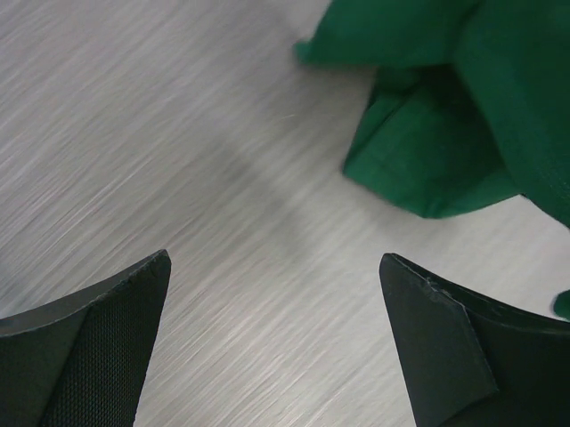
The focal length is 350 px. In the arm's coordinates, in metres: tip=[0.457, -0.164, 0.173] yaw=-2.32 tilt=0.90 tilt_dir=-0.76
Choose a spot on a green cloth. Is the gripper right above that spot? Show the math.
Green cloth: pixel (464, 129)
Going straight down, the gripper lands at: (275, 240)
Gap right in the image ≈ 0.153 m
Gap up in the image ≈ 0.092 m
Image right, in the arm's axes = (cos(yaw), sin(yaw)) = (cos(-2.32), sin(-2.32)) = (-0.681, -0.732)
Image up, in the arm's axes = (-sin(yaw), cos(yaw)) = (0.732, -0.681)
Move = gap right × image right + gap up × image up = 0.153 × (-0.681, -0.732) + 0.092 × (0.732, -0.681) = (-0.037, -0.175) m
New position = tip + move = (0.457, -0.164) + (-0.037, -0.175) = (0.420, -0.339) m
Length of the move = √((-0.037)² + (-0.175)²) = 0.179 m
Lined up (within 0.02 m)? 0.179 ≥ 0.02, so no
